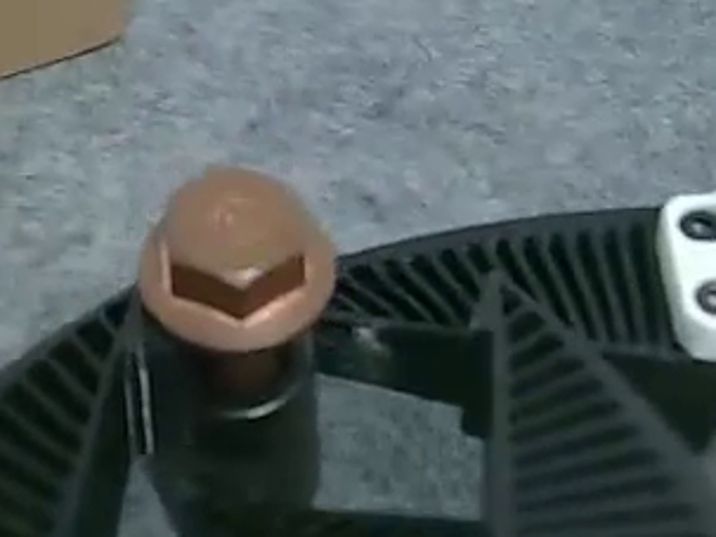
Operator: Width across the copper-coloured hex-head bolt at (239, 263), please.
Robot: 1.9 centimeters
